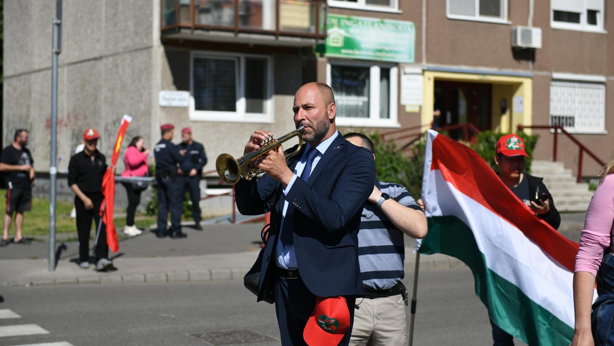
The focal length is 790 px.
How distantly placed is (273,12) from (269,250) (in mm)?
16255

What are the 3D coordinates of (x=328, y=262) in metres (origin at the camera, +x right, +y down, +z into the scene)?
(0.10, 0.40, 3.52)

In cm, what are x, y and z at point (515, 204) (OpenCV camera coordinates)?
(149, 22, 564)

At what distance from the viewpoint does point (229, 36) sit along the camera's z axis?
18.9 meters

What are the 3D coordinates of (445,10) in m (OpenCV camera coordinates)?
(4.03, -4.70, 22.91)

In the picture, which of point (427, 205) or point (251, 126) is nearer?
point (427, 205)

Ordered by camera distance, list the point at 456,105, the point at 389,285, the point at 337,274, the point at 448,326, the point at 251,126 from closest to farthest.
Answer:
the point at 337,274 → the point at 389,285 → the point at 448,326 → the point at 251,126 → the point at 456,105

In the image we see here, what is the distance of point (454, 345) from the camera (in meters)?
7.18

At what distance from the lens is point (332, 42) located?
21.0 metres

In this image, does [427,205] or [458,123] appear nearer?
[427,205]

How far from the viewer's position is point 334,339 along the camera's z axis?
354 centimetres

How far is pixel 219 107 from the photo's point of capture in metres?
20.3

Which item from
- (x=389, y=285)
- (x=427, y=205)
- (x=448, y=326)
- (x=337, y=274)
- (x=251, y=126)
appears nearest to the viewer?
(x=337, y=274)

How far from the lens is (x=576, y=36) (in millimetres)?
24891

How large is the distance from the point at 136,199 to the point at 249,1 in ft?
20.7

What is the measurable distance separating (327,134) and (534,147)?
20.2 meters

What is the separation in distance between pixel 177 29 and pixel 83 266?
28.3 feet

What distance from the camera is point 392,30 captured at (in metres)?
21.9

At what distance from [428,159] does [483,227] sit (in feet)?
2.44

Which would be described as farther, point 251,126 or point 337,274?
point 251,126

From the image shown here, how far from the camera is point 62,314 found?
8477 millimetres

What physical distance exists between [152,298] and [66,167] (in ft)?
49.6

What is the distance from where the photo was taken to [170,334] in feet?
24.8
